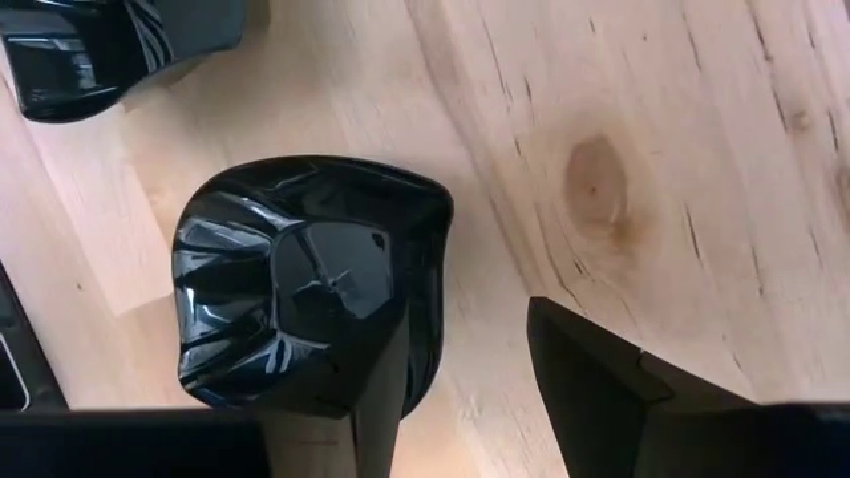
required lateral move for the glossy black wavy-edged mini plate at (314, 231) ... left
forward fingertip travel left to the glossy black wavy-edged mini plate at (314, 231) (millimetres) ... 9
